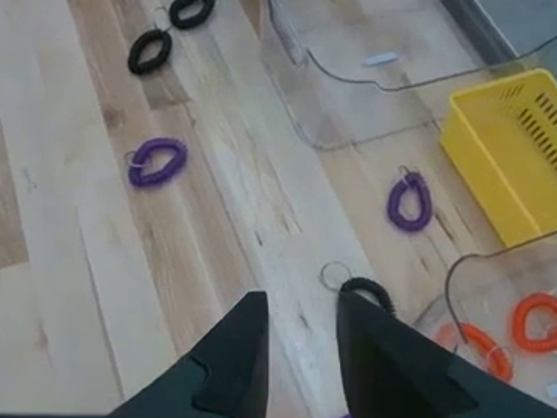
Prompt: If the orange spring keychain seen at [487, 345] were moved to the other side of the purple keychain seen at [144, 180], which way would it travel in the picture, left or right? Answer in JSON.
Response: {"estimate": "left"}

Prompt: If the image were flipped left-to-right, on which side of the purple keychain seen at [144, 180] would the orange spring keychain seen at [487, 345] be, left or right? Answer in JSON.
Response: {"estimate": "left"}

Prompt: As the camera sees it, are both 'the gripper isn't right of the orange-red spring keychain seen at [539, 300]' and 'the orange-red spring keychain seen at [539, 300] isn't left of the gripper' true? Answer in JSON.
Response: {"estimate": "yes"}

